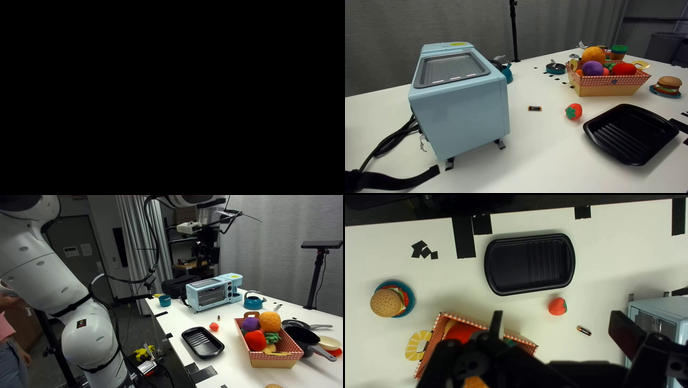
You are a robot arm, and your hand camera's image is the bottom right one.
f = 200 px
Query: Determine the physical width of the orange plushie located at <557, 306>.
Result: approx. 55 mm
Query: Before I do anything, I need to know how wide the black tray located at <511, 266> is.
Result: approx. 153 mm
Query: What would the black tray located at <511, 266> measure tip to tip?
Result: approx. 254 mm
